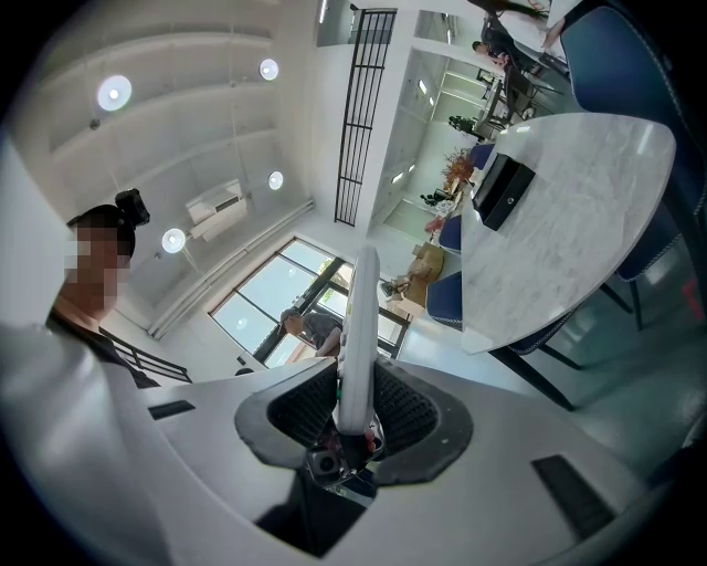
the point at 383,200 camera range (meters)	5.0
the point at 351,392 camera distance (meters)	0.1
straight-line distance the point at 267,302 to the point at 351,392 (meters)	4.3
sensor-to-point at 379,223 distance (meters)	5.6
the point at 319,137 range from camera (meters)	3.6
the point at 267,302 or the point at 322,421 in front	point at 322,421
